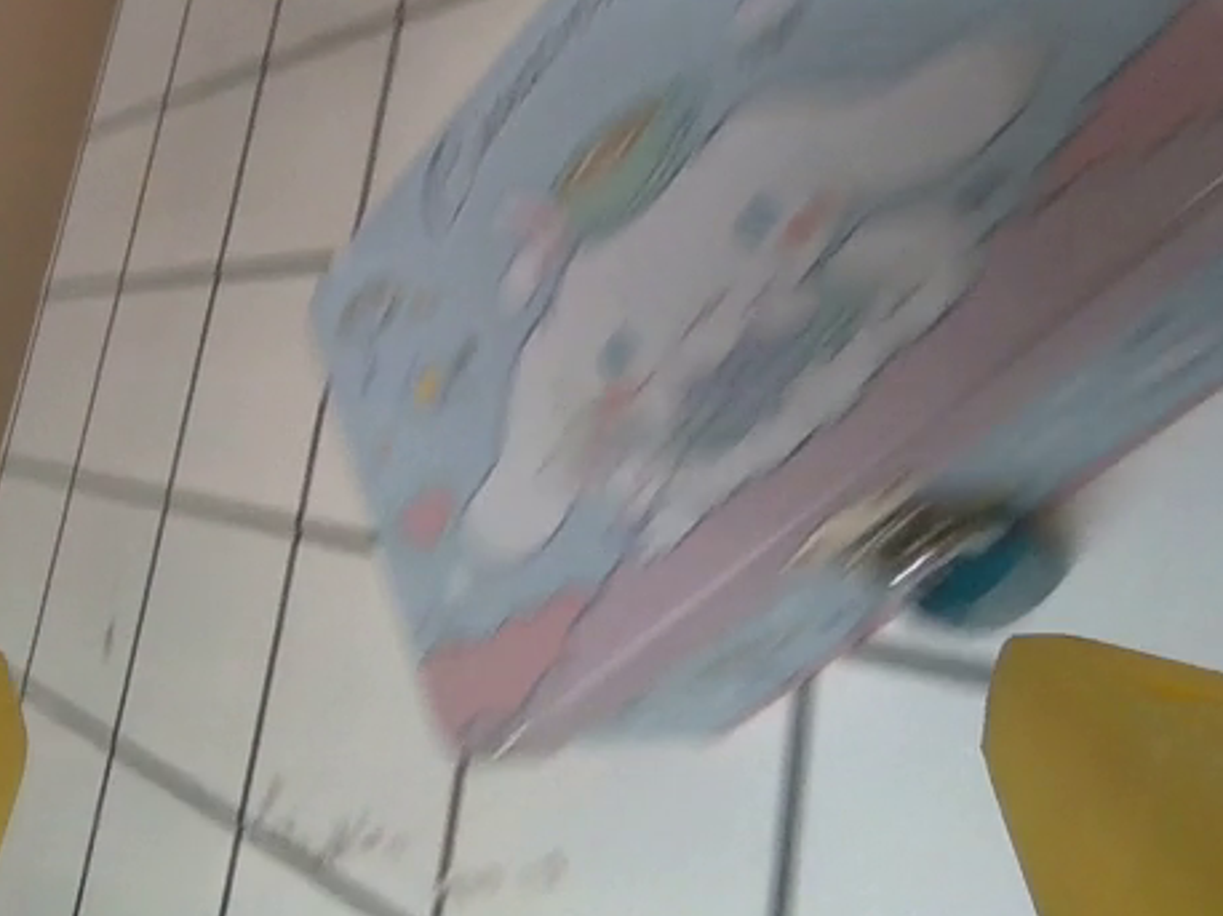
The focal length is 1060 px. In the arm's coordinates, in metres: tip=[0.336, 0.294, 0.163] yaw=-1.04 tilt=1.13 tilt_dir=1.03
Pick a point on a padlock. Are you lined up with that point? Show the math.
Padlock: at (984, 572)
Where the gripper would land if it went straight down: (1093, 748)
Error right in the image: about -0.005 m
Error up in the image: about 0.029 m
Image right, in the arm's axes = (cos(yaw), sin(yaw)) = (cos(-1.04), sin(-1.04)) = (0.506, -0.862)
Image up, in the arm's axes = (-sin(yaw), cos(yaw)) = (0.862, 0.506)
Move = error right * image right + error up * image up = -0.005 * (0.506, -0.862) + 0.029 * (0.862, 0.506) = (0.022, 0.019) m
Target = tip + move = (0.336, 0.294) + (0.022, 0.019) = (0.358, 0.313) m
Distance to move = sqrt(0.022^2 + 0.019^2) = 0.029 m
Lined up (within 0.02 m)? 0.029 >= 0.02, so no
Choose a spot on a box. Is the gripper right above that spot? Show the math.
Box: at (773, 247)
Where the gripper would land if it went straight down: (1093, 748)
Error right in the image: about -0.006 m
Error up in the image: about 0.075 m
Image right, in the arm's axes = (cos(yaw), sin(yaw)) = (cos(-1.04), sin(-1.04)) = (0.506, -0.862)
Image up, in the arm's axes = (-sin(yaw), cos(yaw)) = (0.862, 0.506)
Move = error right * image right + error up * image up = -0.006 * (0.506, -0.862) + 0.075 * (0.862, 0.506) = (0.062, 0.043) m
Target = tip + move = (0.336, 0.294) + (0.062, 0.043) = (0.398, 0.337) m
Distance to move = sqrt(0.062^2 + 0.043^2) = 0.075 m
Lined up (within 0.02 m)? 0.075 >= 0.02, so no
